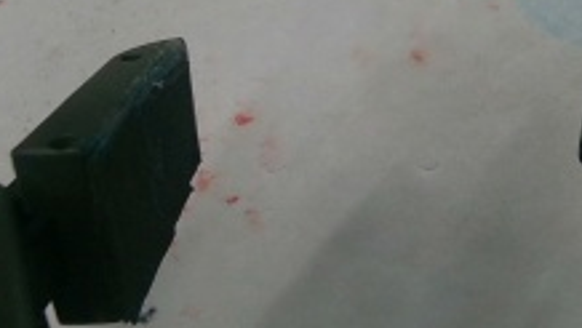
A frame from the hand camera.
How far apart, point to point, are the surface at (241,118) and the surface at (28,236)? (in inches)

2.9 inches

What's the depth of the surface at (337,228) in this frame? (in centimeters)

12.7 centimeters

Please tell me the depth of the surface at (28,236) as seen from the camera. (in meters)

0.079 meters

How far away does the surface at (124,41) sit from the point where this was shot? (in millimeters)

168 millimeters

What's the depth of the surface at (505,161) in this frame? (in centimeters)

12.1 centimeters

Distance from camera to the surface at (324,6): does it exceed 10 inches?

no

